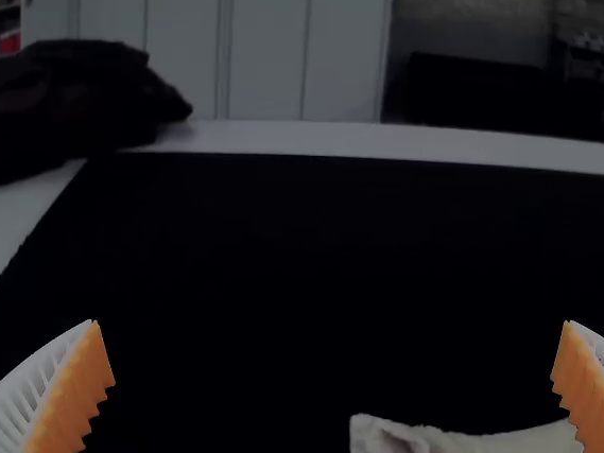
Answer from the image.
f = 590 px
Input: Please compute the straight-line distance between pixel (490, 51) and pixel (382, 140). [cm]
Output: 340
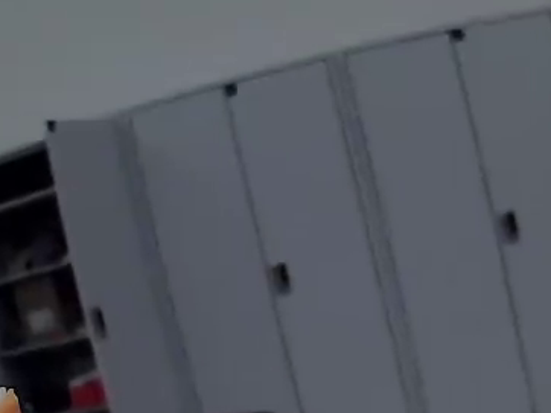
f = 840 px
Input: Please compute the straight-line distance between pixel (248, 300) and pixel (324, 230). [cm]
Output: 47
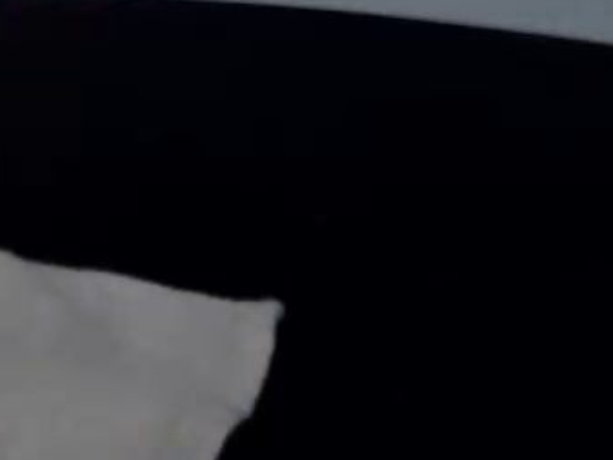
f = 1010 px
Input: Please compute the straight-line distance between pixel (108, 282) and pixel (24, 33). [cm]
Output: 39
